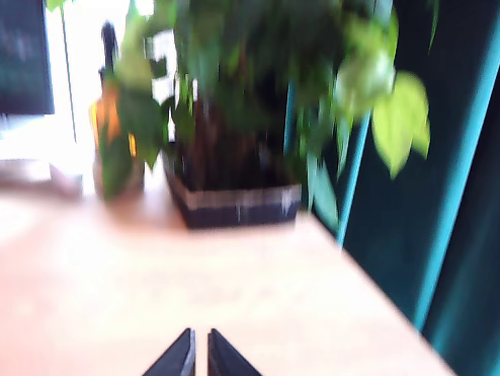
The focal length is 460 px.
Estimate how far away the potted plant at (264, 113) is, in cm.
42.3
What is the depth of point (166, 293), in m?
0.38
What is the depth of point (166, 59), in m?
0.42
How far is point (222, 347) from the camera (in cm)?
11.5
